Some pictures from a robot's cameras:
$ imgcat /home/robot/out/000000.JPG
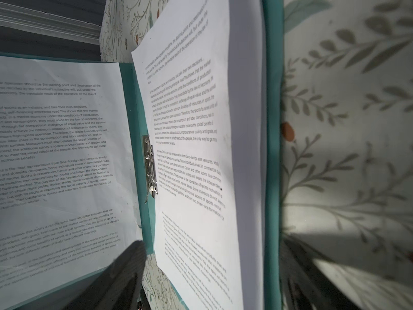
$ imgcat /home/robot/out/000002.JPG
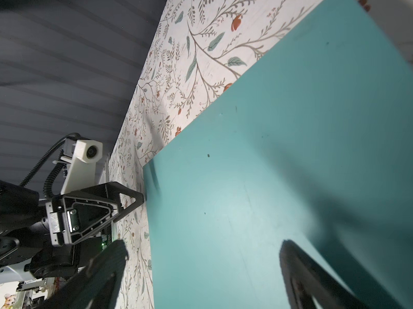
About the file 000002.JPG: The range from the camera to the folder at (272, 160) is 5.1 in.
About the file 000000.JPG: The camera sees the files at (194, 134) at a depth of 5.5 in.
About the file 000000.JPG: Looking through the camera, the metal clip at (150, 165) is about 10.0 in away.
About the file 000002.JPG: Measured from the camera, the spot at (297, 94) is 4.7 in away.
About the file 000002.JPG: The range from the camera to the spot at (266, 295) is 4.8 in.
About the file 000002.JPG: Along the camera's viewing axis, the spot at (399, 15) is 3.7 in out.
